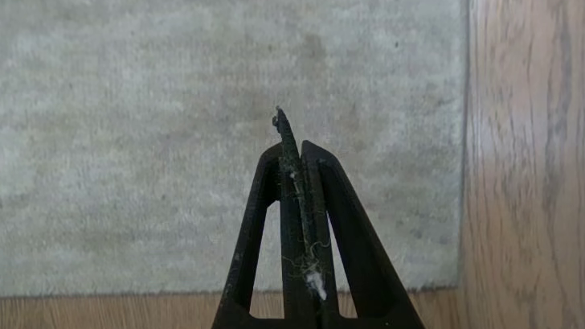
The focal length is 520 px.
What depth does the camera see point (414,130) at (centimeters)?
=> About 59.3 centimeters.
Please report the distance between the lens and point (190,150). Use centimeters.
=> Close to 58.3 centimeters.
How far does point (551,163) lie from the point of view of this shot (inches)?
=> Somewhere near 24.2 inches.
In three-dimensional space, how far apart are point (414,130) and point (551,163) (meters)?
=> Around 0.166 meters, point to point.
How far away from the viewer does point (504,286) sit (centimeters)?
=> Its depth is about 62.0 centimeters.
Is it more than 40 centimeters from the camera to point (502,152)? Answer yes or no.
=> Yes.
